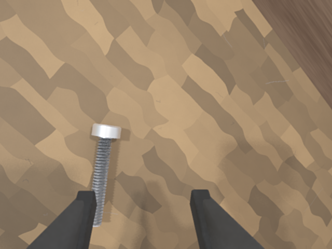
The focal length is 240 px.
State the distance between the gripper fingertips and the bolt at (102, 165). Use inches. Roughly 2.9 inches.
